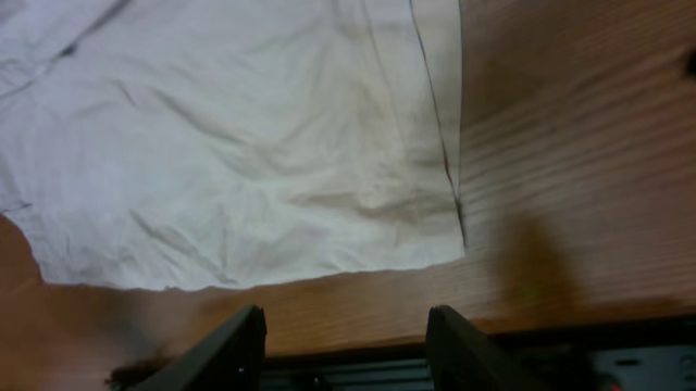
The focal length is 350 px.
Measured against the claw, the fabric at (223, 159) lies left.
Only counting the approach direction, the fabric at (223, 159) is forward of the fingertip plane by 208 mm.
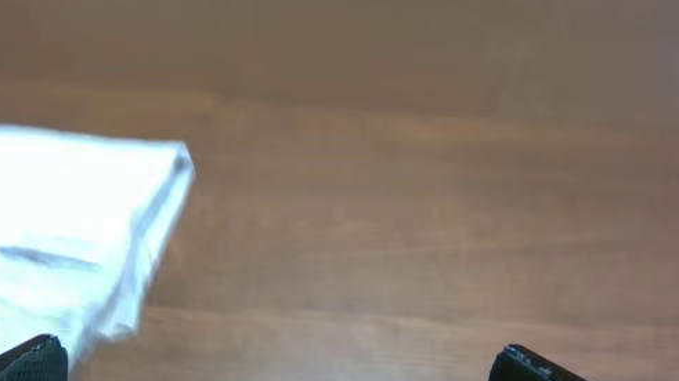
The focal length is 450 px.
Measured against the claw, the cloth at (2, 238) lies left.
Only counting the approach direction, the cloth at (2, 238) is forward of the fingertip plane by 269 mm.
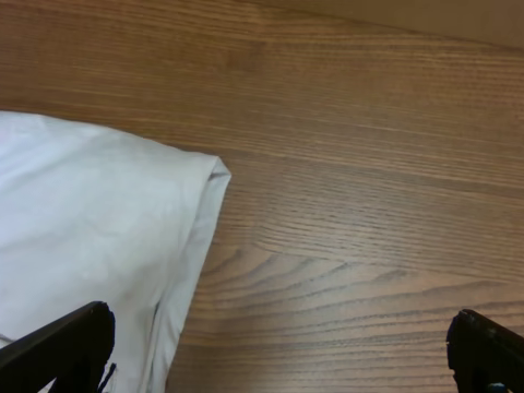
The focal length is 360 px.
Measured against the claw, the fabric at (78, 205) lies left.
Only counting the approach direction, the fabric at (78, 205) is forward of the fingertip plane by 159 mm.
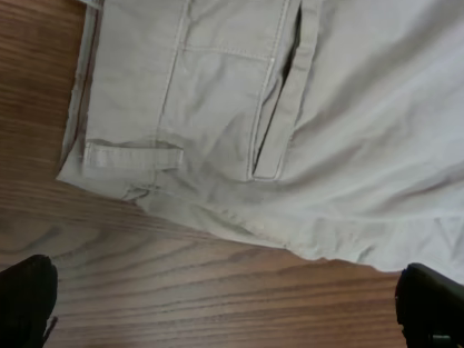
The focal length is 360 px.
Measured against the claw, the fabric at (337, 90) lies right.
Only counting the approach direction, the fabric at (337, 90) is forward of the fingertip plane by 139 mm.
